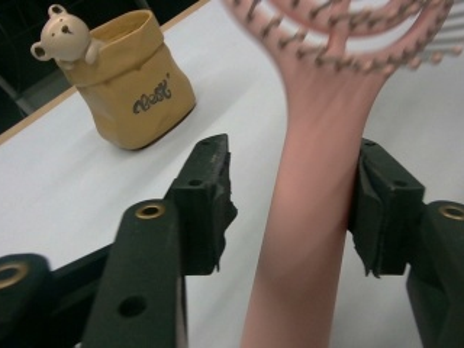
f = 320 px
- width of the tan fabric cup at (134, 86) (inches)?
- 3 inches
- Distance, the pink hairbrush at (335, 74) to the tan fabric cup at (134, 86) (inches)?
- 7 inches
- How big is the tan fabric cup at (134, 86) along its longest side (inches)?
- 4 inches
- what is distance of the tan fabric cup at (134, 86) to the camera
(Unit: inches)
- 9 inches
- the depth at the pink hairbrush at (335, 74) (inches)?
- 3 inches
